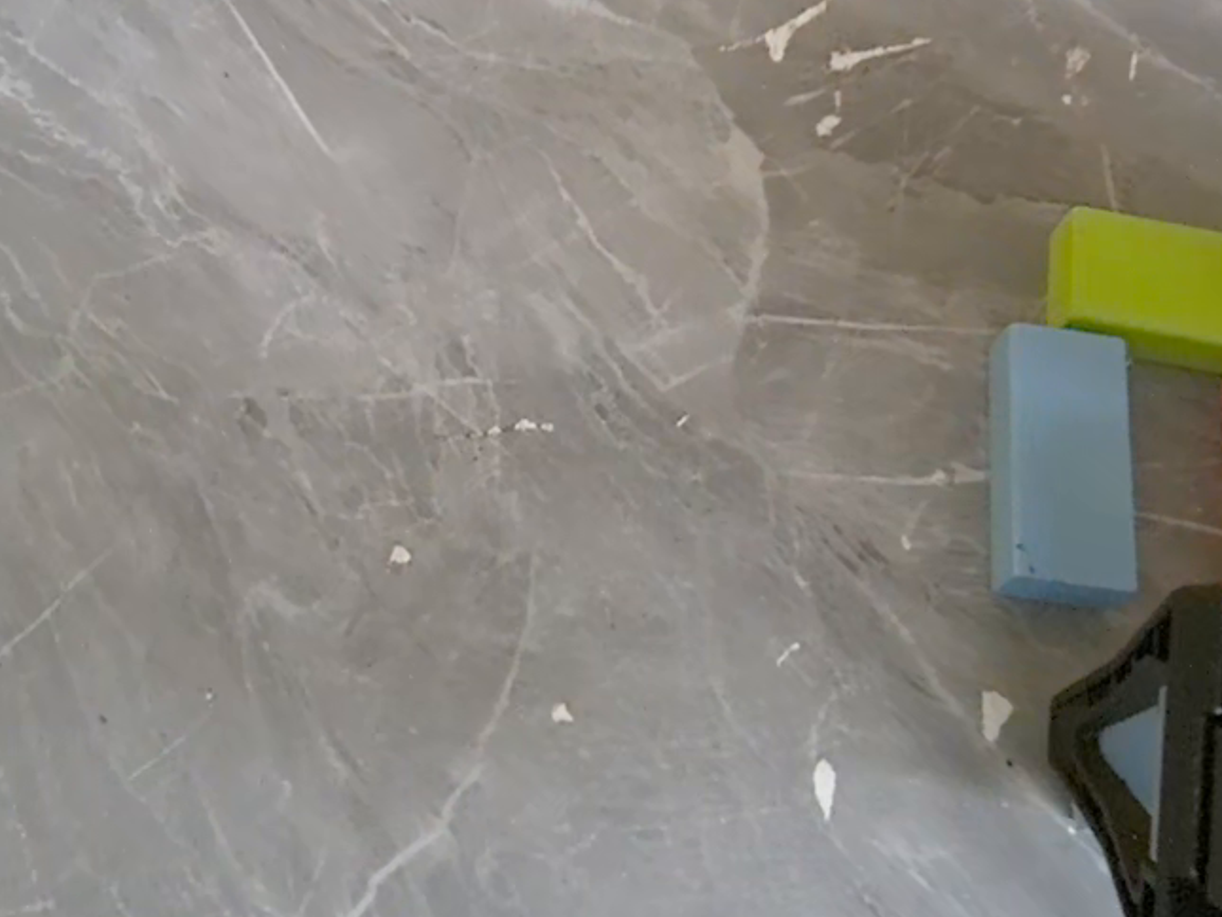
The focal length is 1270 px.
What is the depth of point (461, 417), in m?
0.306
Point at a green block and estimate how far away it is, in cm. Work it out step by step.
Location: (1198, 296)
Edge pixels: (1169, 363), (1194, 228)
Size in pixels = √((1194 - 1169)² + (363 - 228)²) = 137 px
Physical size ≈ 3.3 cm
Distance from the camera = focal length × physical size / size in pixels = 1270 × 3.3 / 137 = 30.6 cm
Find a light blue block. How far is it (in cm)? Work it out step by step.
Location: (1060, 376)
Edge pixels: (1062, 328), (1062, 603)
Size in pixels = 603 - 328 = 275 px
Physical size ≈ 6.3 cm
Distance from the camera = focal length × physical size / size in pixels = 1270 × 6.3 / 275 = 29.1 cm
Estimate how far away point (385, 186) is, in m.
0.326
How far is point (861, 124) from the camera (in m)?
0.341
